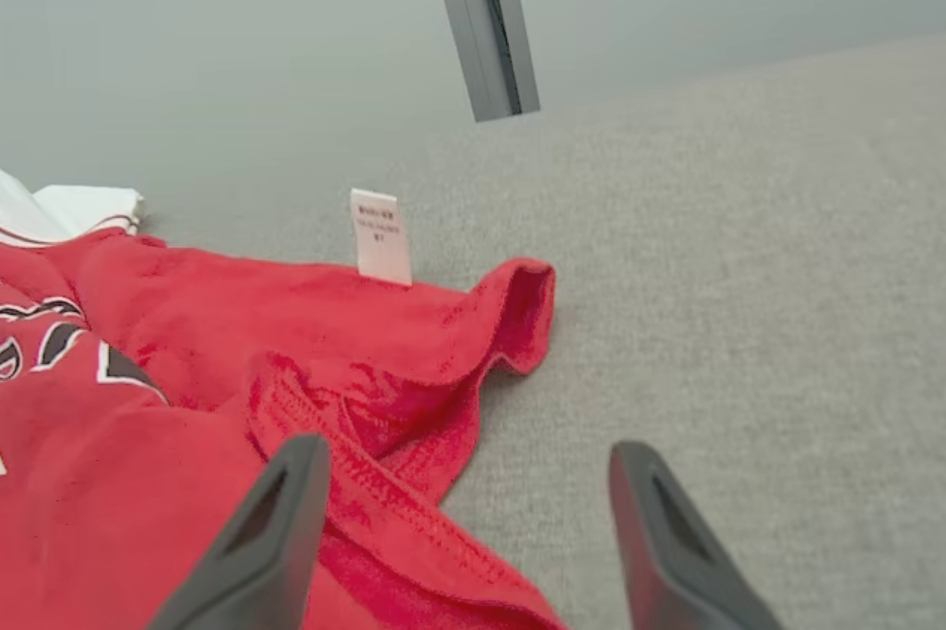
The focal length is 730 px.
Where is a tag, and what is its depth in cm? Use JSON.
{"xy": [370, 206], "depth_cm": 24.3}
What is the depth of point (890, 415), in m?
0.173
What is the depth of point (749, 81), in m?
0.349
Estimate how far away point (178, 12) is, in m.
0.662
